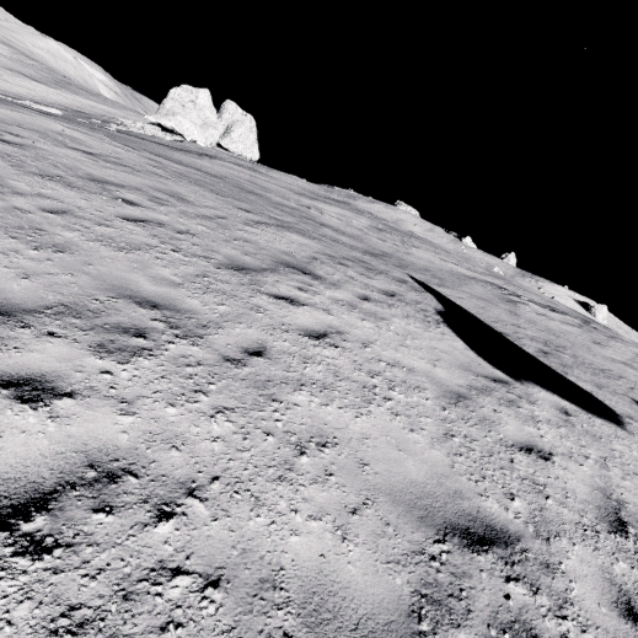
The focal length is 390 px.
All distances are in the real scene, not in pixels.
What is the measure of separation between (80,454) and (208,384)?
53.3 inches

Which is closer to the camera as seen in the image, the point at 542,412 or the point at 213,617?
the point at 213,617

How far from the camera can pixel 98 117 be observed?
34818 millimetres

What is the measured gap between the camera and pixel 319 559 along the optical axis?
2768 mm

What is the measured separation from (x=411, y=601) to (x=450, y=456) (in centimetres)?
196

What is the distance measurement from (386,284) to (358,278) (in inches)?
42.2

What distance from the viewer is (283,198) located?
17373mm

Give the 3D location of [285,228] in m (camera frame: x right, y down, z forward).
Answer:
(-1.03, -2.77, 11.70)

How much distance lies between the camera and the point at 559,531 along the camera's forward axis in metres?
4.20

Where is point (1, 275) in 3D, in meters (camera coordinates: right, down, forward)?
(-3.38, -0.46, 3.95)

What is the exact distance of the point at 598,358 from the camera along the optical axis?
13234 mm

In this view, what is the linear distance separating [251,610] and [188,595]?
37 centimetres

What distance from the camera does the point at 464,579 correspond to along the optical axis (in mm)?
3161

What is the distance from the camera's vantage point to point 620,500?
5307 millimetres

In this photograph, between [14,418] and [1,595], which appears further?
[14,418]

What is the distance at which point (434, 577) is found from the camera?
3062 millimetres

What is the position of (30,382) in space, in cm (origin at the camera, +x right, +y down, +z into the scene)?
(-227, 50, 296)

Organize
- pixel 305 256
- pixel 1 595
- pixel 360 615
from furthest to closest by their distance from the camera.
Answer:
pixel 305 256 → pixel 360 615 → pixel 1 595

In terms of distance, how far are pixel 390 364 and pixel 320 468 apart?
9.25 feet

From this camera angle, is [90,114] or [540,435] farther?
[90,114]

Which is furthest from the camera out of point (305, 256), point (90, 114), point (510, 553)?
point (90, 114)

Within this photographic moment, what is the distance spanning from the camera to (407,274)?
13.5m

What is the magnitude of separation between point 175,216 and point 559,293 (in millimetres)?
87005
